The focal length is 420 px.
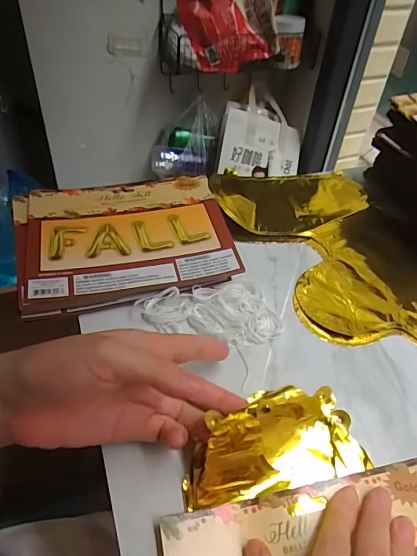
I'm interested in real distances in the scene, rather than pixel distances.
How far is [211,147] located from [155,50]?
239 mm

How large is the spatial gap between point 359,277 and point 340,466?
0.649 feet

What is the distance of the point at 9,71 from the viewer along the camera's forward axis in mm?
988

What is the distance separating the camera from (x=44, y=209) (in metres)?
0.443

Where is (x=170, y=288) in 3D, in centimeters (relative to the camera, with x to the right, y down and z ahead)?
(-3.5, 0.9, 38.5)

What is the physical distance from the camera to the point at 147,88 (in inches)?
37.74

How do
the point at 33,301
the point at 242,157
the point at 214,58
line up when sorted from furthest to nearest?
the point at 242,157 → the point at 214,58 → the point at 33,301

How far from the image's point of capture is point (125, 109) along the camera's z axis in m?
1.033

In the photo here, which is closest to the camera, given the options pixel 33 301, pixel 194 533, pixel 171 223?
pixel 194 533

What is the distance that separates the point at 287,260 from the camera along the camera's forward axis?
44.4cm

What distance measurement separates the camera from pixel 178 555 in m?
0.254

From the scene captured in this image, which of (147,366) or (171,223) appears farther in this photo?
(171,223)

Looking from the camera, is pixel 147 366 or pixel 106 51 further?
pixel 106 51

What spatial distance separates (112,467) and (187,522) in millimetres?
59

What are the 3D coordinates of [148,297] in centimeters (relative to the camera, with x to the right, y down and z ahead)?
(-5.5, 1.8, 38.6)

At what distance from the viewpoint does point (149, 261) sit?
402 millimetres

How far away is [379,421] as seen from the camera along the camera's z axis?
1.070 feet

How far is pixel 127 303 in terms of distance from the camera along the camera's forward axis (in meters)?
0.387

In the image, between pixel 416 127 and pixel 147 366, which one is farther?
pixel 416 127

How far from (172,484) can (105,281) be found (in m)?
0.179

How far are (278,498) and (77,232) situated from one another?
29.9 cm

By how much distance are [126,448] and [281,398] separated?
11.2 cm

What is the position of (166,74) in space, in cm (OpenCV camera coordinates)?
(-9.3, -45.2, 91.7)
